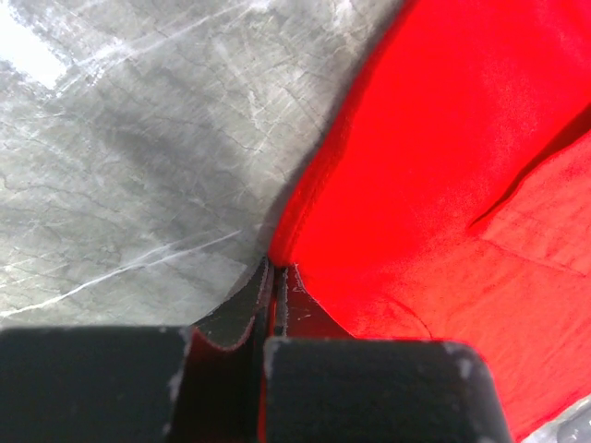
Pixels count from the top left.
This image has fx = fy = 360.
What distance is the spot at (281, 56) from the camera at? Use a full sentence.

The camera is separated from the spot at (281, 56) by 10.8cm.

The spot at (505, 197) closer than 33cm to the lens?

yes

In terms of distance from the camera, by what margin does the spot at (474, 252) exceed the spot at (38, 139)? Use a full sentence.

The distance from the camera to the spot at (474, 252) minus the distance to the spot at (38, 139) comes out to 9.8cm.

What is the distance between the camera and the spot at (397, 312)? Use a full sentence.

As far as I can tell, the spot at (397, 312) is 20.3cm from the camera.

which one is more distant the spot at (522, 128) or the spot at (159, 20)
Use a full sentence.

Between the spot at (522, 128) and the spot at (159, 20), the one lying at greater depth is the spot at (522, 128).

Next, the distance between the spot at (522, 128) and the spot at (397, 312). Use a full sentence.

The 3D distance between the spot at (522, 128) and the spot at (397, 312) comes to 11.1cm.

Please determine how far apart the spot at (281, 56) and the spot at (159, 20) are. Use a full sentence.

Going straight from the spot at (281, 56) to the spot at (159, 20) covers 3.5cm.

